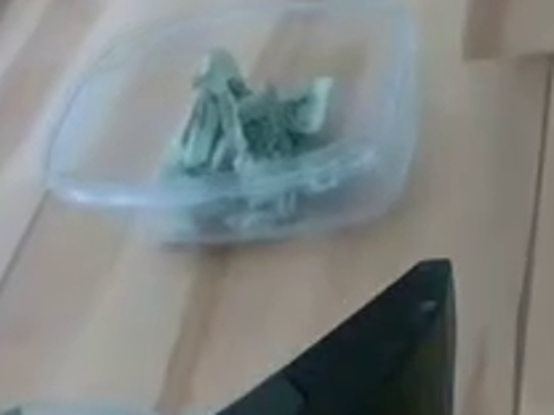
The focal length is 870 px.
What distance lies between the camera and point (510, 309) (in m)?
0.280

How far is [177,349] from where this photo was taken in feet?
1.103

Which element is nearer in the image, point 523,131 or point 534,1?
point 523,131

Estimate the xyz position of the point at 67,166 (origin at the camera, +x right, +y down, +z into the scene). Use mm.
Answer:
(-92, -20, 433)

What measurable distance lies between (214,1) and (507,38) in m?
0.174

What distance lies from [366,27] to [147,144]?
0.112 m

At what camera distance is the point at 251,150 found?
353 millimetres

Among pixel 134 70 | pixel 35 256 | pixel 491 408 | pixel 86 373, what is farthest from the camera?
pixel 134 70

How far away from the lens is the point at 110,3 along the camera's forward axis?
1.677 ft

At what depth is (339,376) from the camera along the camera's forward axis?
0.250 feet

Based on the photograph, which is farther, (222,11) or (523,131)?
(222,11)

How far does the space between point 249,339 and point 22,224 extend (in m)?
0.144

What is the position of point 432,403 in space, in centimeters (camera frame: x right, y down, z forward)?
(1.6, 2.0, 8.8)

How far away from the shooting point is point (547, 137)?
1.038 feet

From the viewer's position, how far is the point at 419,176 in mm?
334

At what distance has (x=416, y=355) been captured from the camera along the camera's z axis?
0.263ft

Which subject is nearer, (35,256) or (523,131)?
(523,131)

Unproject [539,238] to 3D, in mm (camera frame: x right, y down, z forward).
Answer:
(90, 11, 292)

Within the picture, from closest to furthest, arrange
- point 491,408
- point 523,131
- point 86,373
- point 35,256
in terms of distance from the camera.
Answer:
point 491,408
point 523,131
point 86,373
point 35,256

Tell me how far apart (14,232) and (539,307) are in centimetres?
24.3

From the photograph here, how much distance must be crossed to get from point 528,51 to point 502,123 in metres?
0.041

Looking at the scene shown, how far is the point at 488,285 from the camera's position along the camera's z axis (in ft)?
0.951

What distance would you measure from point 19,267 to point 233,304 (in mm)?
111
